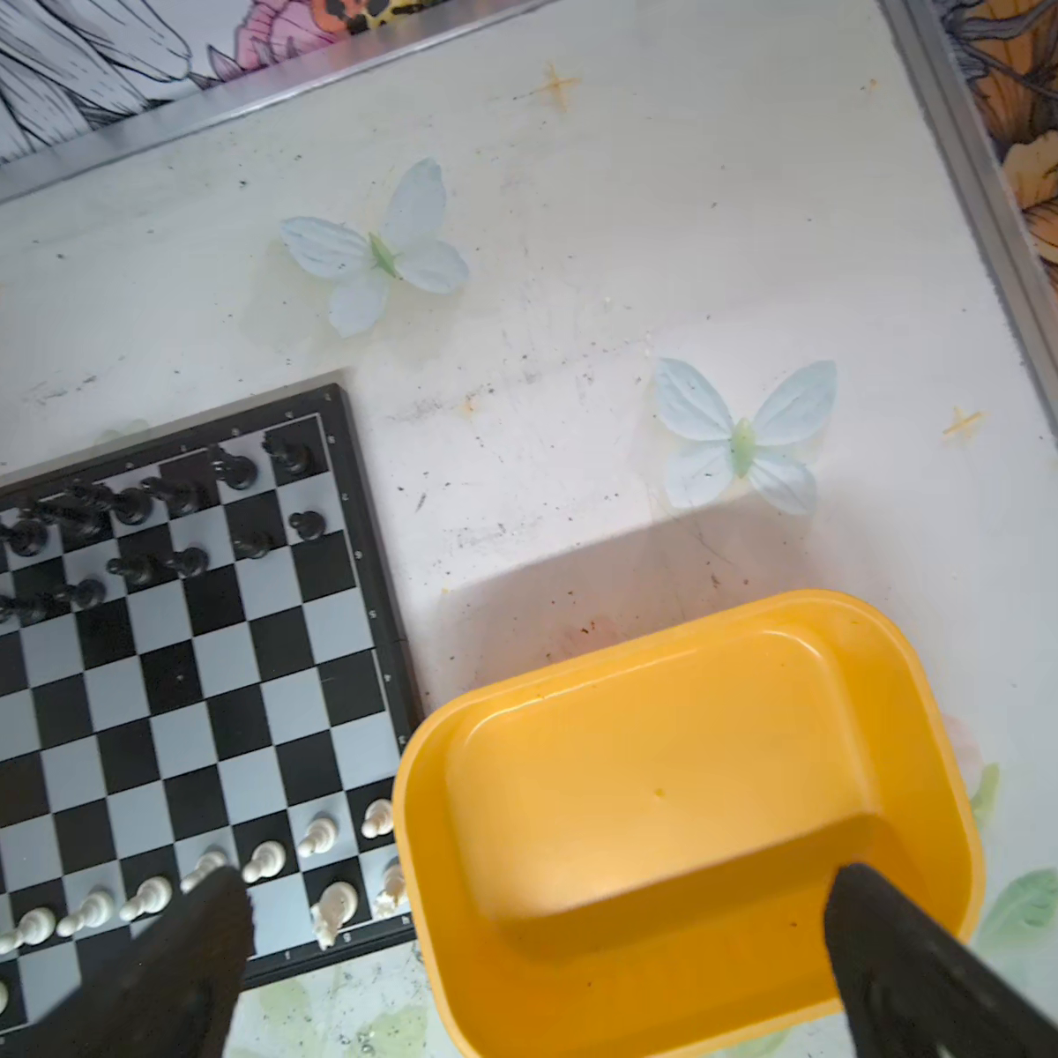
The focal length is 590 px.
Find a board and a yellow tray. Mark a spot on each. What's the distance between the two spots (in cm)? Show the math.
Board: pixel (135, 733), depth ≈ 32.6 cm
Yellow tray: pixel (640, 802), depth ≈ 32.3 cm
Offset across the image ≈ 27.8 cm
Depth offset = 32.6 - 32.3 = 0.3 cm
Distance = √(offset across the image² + depth offset²) = √(27.8² + 0.3²) = 27.8 cm
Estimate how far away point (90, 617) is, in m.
0.333
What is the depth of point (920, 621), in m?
0.330
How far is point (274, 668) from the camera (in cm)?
32.6
